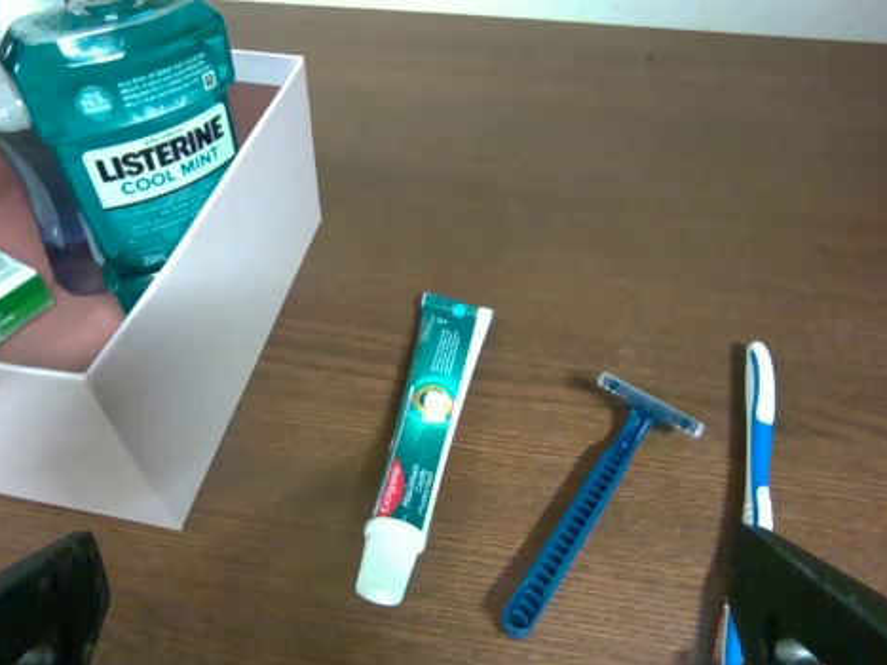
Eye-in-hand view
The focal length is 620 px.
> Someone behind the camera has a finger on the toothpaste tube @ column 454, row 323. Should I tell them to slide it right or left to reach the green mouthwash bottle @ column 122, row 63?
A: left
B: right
A
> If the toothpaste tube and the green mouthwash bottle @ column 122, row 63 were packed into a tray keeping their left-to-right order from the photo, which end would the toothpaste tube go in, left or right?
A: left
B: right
B
